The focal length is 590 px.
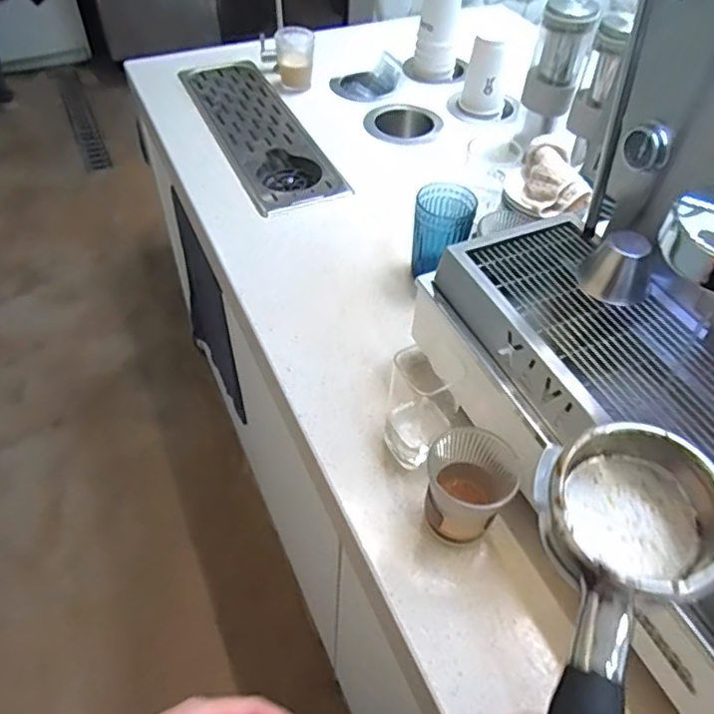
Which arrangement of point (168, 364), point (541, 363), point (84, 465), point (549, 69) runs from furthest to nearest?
point (168, 364) → point (84, 465) → point (549, 69) → point (541, 363)

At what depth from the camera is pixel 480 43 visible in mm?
1045

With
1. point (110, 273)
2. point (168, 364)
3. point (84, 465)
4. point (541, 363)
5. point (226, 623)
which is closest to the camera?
point (541, 363)

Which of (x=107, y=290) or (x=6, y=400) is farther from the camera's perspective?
(x=107, y=290)

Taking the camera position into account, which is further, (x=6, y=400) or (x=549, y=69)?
(x=6, y=400)

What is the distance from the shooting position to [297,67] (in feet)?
3.646

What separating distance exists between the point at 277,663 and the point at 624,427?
1214 millimetres

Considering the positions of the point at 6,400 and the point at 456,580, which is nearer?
the point at 456,580

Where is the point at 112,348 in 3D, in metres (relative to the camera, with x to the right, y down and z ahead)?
(-0.756, -0.026, 1.832)

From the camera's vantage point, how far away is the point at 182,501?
1465 millimetres

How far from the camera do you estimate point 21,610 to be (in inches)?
50.67

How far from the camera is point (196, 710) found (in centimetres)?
37.4

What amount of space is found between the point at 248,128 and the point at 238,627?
1032 millimetres

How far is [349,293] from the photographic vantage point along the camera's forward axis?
816 mm

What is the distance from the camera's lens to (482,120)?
114.1cm

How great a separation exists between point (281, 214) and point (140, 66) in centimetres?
55.4

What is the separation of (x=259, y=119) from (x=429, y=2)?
39.1 cm

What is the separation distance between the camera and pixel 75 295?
1.938 metres

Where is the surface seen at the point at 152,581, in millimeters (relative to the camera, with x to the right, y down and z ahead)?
(-462, 507, 1336)

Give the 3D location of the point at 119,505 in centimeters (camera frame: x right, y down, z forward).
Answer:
(-58.7, 36.5, 146.2)

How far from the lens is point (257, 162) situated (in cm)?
100.3

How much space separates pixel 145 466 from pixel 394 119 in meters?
1.051

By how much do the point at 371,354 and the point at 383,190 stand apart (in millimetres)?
355
